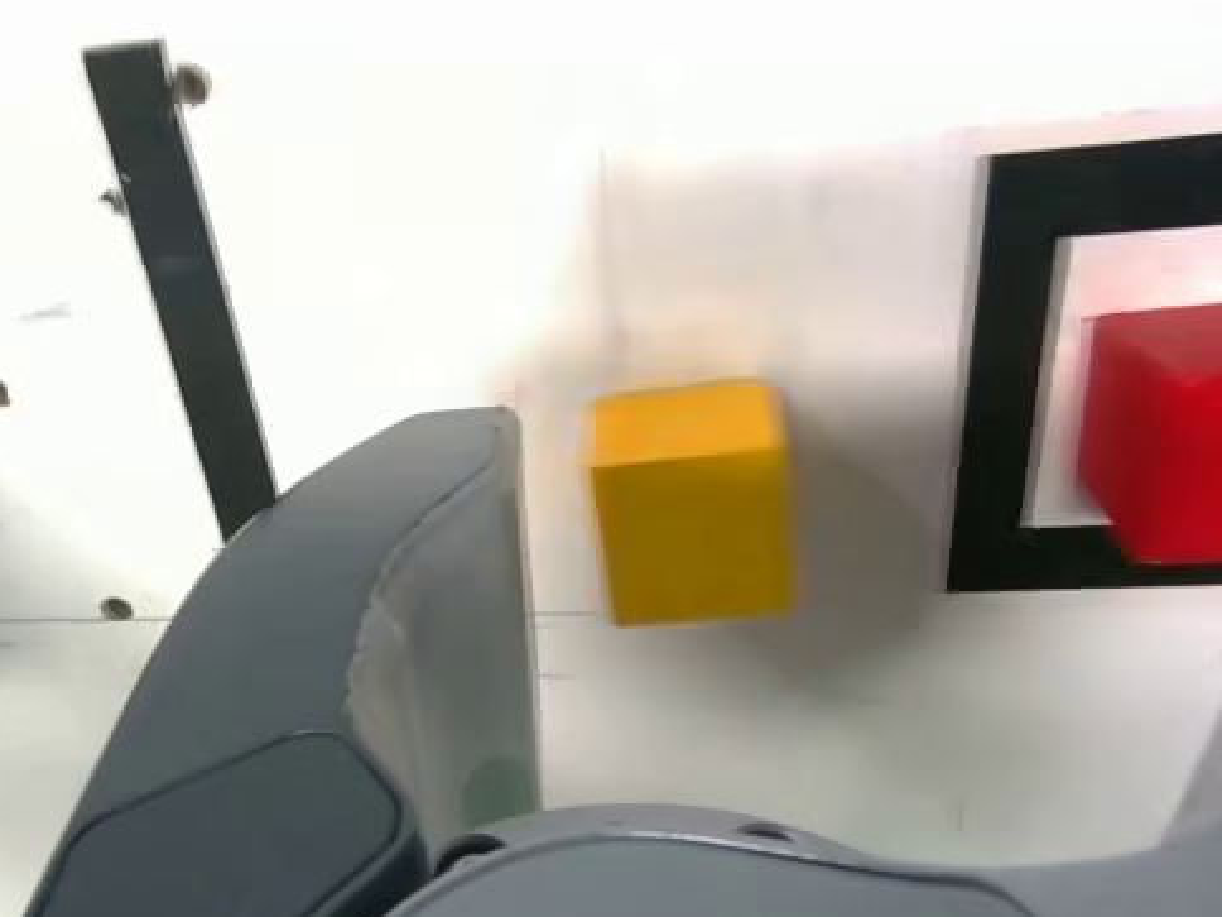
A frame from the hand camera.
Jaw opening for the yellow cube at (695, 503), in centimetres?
4.1cm wide.

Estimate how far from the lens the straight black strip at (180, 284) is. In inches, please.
That's 9.4in.

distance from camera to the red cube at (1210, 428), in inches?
Roughly 7.1in from the viewpoint.

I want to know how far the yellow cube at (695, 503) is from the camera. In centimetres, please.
Roughly 20.4cm.

